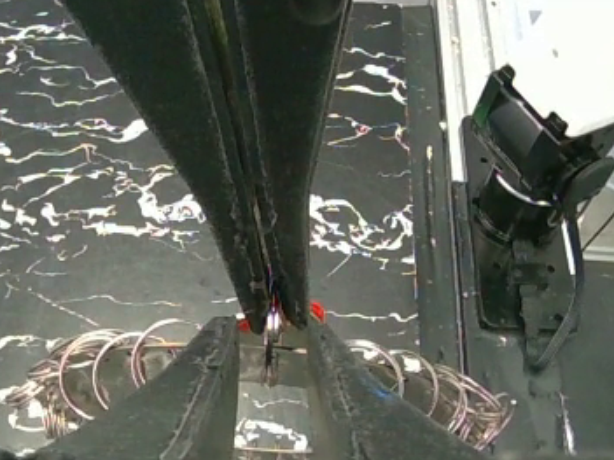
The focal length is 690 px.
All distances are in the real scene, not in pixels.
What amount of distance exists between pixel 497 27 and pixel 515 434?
397 millimetres

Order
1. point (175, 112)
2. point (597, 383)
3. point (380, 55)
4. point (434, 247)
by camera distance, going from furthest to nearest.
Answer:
point (380, 55) → point (434, 247) → point (597, 383) → point (175, 112)

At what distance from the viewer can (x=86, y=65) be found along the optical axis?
0.622m

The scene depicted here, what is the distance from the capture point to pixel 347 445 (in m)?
0.083

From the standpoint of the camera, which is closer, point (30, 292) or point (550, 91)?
point (550, 91)

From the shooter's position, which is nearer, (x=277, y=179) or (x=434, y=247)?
(x=277, y=179)

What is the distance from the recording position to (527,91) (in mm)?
418

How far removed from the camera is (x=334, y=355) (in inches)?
4.61

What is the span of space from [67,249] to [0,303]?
0.062 metres

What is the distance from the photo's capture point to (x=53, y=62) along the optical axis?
2.046ft

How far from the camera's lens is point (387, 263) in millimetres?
522

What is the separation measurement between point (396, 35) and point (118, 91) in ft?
0.869

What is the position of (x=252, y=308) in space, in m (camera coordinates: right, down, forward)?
(-0.011, 0.017, 0.144)

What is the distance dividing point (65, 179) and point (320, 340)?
1.550ft

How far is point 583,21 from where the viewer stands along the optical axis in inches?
14.39

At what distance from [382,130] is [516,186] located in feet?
0.515

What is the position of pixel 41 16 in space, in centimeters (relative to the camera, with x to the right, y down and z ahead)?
(-25.7, -20.6, 65.6)

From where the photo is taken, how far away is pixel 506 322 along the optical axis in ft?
1.622

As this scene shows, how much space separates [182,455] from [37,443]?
39.9cm

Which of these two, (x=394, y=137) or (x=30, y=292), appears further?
(x=394, y=137)

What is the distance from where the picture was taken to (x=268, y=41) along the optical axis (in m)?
0.101

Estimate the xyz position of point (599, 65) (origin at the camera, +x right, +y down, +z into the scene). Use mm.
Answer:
(154, -86, 368)

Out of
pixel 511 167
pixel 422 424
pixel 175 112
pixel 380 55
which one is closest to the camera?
pixel 422 424
